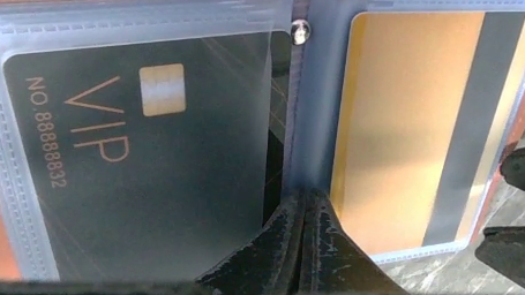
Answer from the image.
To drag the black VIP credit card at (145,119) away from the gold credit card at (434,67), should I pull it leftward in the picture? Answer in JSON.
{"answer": "yes"}
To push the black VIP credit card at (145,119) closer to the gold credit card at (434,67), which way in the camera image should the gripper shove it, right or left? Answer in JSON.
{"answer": "right"}
